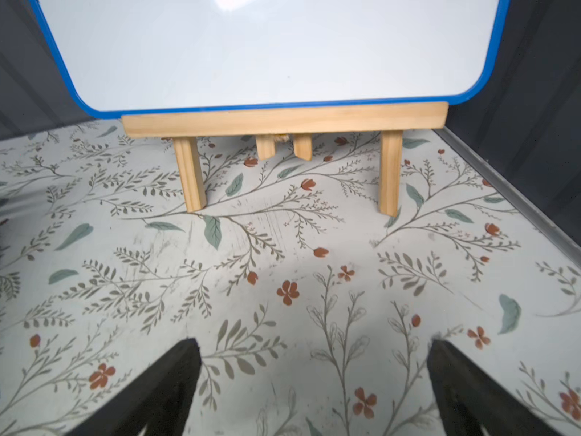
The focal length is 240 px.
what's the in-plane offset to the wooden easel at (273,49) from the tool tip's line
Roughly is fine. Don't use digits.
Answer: three centimetres left / ten centimetres up
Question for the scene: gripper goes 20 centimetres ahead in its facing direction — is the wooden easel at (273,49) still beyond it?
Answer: no
